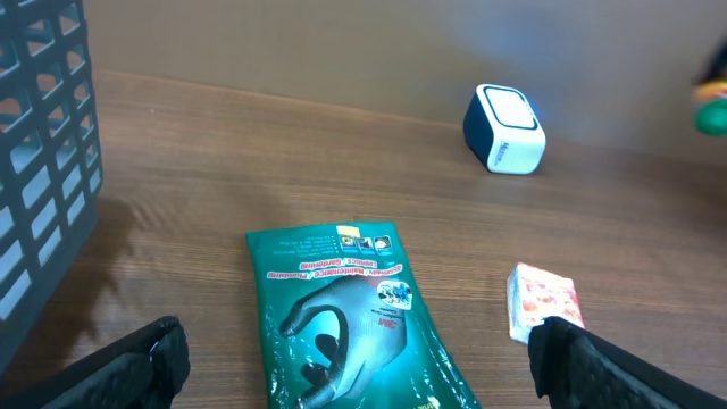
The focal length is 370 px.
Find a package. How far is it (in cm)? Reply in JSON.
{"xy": [354, 353], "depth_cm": 24.6}
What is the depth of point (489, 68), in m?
0.597
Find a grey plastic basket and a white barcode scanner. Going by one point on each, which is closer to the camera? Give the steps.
Grey plastic basket: at (51, 174), depth ~ 22.9 cm
White barcode scanner: at (503, 131), depth ~ 50.5 cm
Depths: 22.9 < 50.5
Closer: grey plastic basket
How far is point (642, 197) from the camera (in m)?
0.576
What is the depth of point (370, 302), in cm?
28.4
